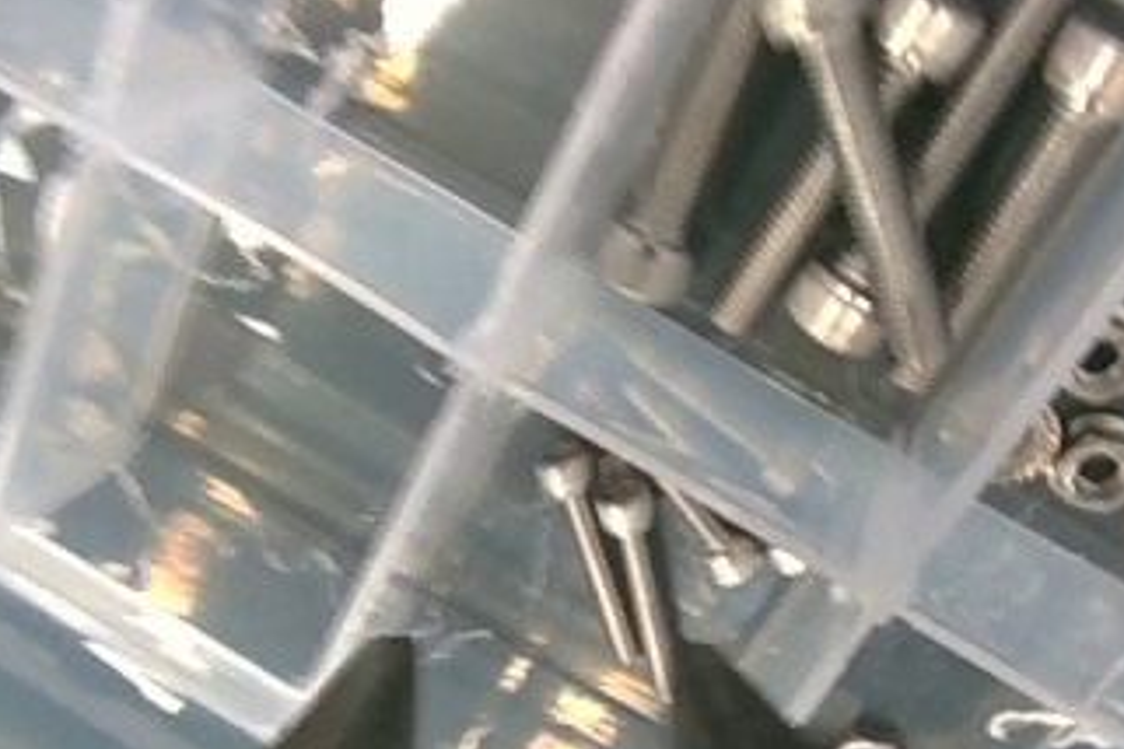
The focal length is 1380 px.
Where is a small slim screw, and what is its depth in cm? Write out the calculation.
Pixel: (1097, 75)
Edges: (949, 296), (1120, 40)
Span in the image = sqrt((1120 - 949)**2 + (296 - 40)**2) = 308 px
Real span ~ 3.4 cm
Depth = focal length * real span / span in the image = 1380 * 3.4 / 308 = 15.2 cm
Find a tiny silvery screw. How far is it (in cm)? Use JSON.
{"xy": [817, 1], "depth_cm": 14.6}
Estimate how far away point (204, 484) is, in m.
0.215
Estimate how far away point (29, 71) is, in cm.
15.9
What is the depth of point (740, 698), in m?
0.123
